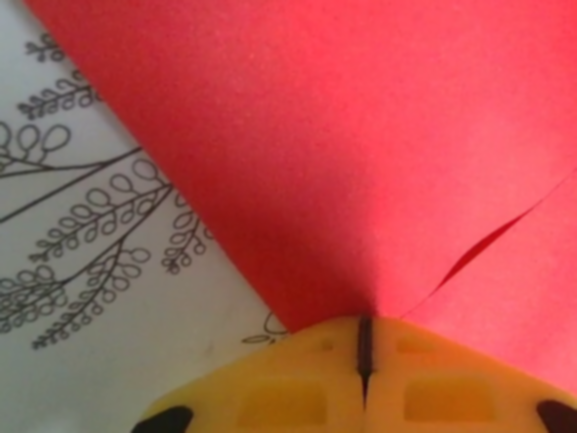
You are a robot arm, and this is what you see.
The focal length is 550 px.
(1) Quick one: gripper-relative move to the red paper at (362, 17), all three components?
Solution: Should be 0.0 in left, 2.2 in up and 0.1 in forward.
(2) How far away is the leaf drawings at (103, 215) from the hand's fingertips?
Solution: The fingertips are 1.9 in from the leaf drawings at (103, 215).
